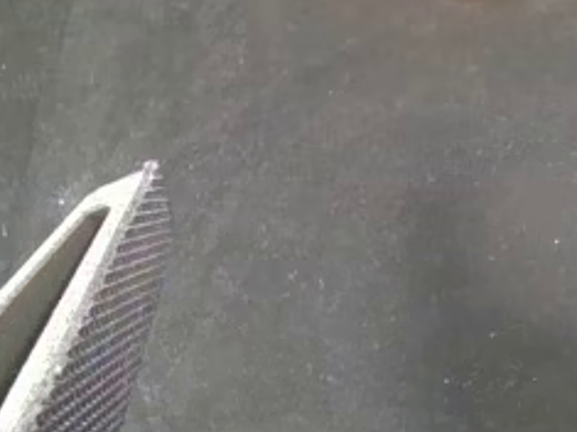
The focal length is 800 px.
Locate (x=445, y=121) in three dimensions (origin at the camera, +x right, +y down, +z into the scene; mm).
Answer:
(44, -26, 218)

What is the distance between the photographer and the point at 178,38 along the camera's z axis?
240mm

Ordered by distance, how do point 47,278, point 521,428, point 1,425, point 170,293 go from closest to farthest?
point 1,425, point 47,278, point 521,428, point 170,293

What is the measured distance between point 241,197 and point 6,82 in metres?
0.08

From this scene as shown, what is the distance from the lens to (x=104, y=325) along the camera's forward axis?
0.350 feet

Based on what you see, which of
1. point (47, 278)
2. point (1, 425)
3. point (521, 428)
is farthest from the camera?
point (521, 428)

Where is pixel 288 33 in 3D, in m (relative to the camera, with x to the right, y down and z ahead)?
(0.001, -0.053, 0.236)

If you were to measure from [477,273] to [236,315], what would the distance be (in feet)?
0.20

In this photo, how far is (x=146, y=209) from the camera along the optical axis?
0.12 m

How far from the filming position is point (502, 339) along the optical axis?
0.19 m

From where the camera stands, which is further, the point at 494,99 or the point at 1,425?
the point at 494,99

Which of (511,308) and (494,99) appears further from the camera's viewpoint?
(494,99)

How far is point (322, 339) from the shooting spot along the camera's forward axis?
199 millimetres

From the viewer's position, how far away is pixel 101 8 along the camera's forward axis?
248 millimetres

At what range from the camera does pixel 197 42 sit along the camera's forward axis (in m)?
0.24

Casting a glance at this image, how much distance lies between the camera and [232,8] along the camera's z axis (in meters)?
0.24

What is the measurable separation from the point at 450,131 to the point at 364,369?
0.07 metres

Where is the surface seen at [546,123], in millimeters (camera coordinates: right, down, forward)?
(71, -25, 213)

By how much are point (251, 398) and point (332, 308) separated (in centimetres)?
3.0

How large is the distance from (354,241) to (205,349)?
46 millimetres

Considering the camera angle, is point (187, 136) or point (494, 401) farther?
point (187, 136)

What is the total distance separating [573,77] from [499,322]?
76 millimetres

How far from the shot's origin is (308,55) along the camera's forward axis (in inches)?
9.14
